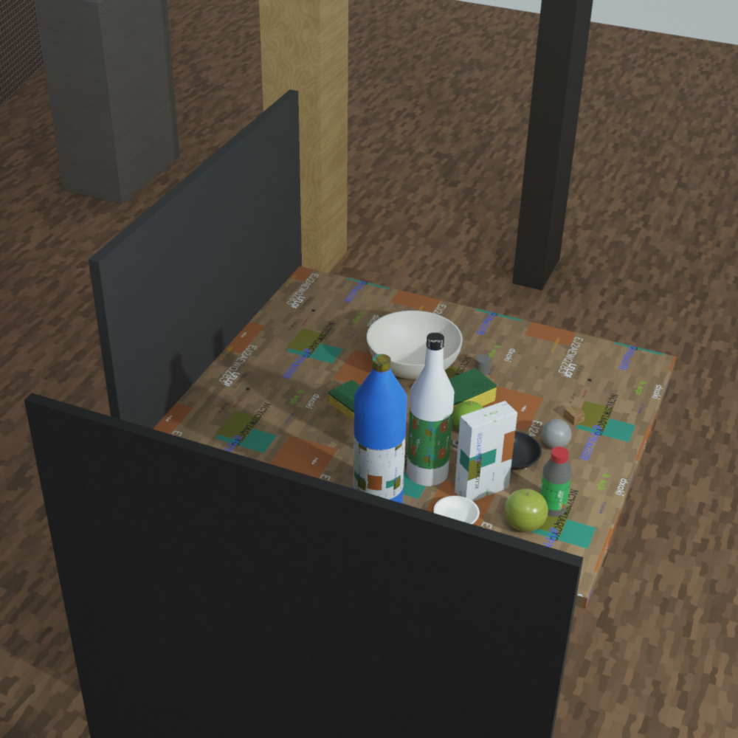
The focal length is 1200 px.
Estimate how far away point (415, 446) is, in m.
2.125
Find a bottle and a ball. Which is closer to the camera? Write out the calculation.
Bottle: at (380, 432), depth ~ 198.4 cm
Ball: at (556, 433), depth ~ 221.8 cm
Comparison: 198.4 < 221.8
Closer to the camera: bottle
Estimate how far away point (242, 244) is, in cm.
245.2
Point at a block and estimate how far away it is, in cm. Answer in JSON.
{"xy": [574, 415], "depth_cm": 230.5}
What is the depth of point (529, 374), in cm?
244.3
